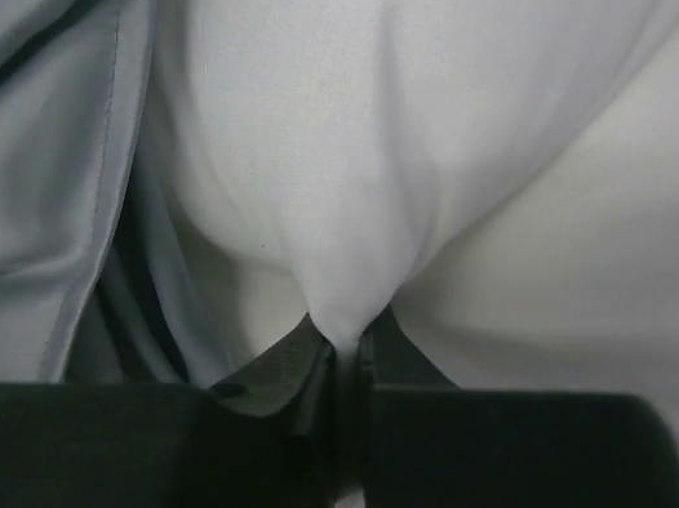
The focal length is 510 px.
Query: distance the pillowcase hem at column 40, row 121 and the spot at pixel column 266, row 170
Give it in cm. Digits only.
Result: 7.0
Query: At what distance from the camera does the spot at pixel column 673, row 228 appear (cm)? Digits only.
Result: 13.0
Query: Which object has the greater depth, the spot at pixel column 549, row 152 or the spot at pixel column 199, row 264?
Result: spot at pixel column 199, row 264
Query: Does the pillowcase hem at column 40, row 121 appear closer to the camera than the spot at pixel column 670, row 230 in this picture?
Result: No.
